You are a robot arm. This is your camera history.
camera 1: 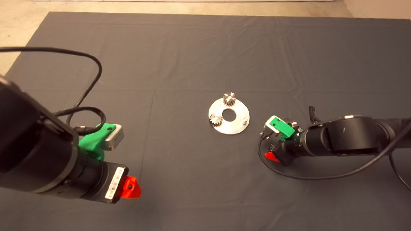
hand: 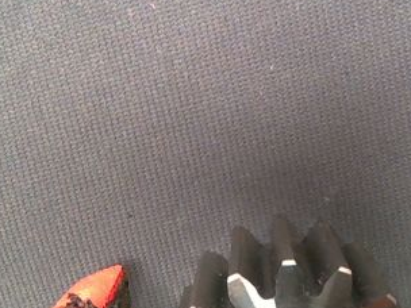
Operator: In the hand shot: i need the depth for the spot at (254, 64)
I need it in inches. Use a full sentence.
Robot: By my estimate, the spot at (254, 64) is 3.8 inches from the camera.
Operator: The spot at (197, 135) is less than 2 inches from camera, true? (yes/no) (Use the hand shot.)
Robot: no
